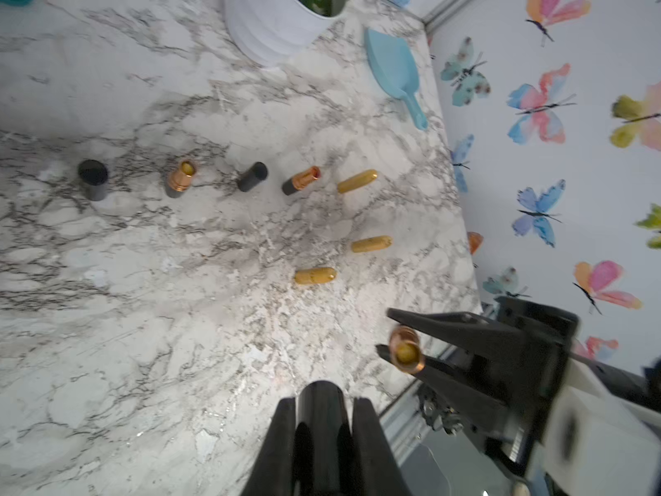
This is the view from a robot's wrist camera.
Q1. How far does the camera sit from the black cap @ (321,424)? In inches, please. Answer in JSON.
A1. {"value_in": 4}

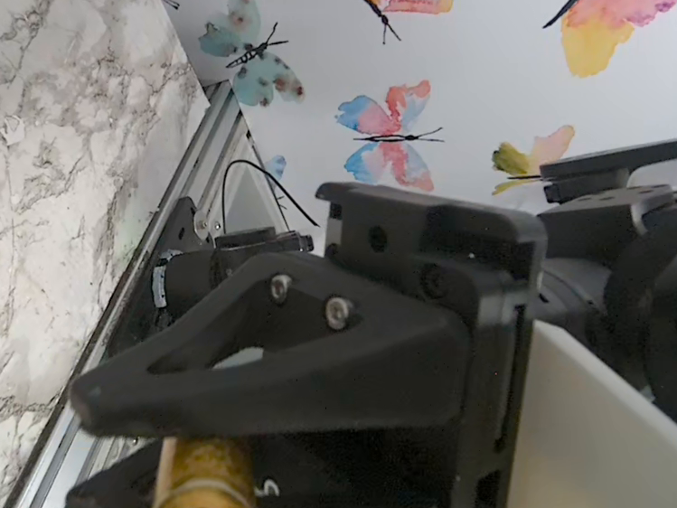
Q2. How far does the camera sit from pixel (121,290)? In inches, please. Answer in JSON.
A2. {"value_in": 20}

